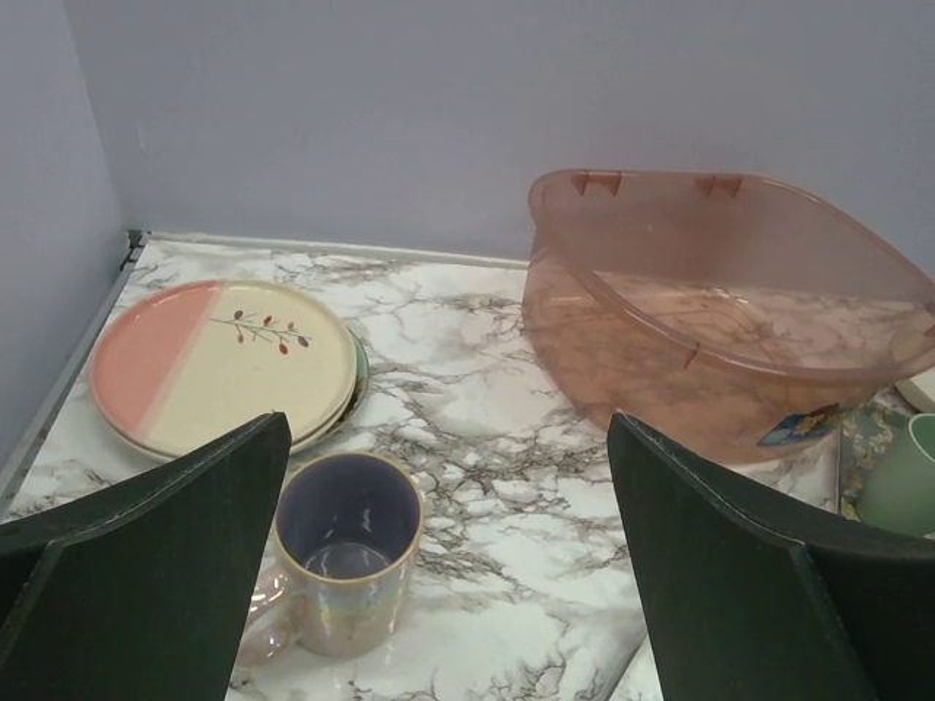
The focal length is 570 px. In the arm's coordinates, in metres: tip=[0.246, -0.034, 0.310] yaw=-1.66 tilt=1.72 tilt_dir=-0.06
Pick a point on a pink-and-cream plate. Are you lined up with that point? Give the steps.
Pink-and-cream plate: pixel (206, 357)
Going straight down, the gripper lands: below the picture
Gap right in the picture ≈ -0.183 m
Gap up in the picture ≈ 0.270 m
Picture right, in the arm's axes = (cos(yaw), sin(yaw)) = (cos(-1.66), sin(-1.66)) = (-0.089, -0.996)
Picture up, in the arm's axes = (-sin(yaw), cos(yaw)) = (0.996, -0.089)
Move = gap right × picture right + gap up × picture up = -0.183 × (-0.089, -0.996) + 0.270 × (0.996, -0.089) = (0.285, 0.158) m
New position = tip + move = (0.246, -0.034) + (0.285, 0.158) = (0.531, 0.124) m
Distance to move = √(0.285² + 0.158²) = 0.326 m
Lined up (within 0.02 m)? 0.326 ≥ 0.02, so no
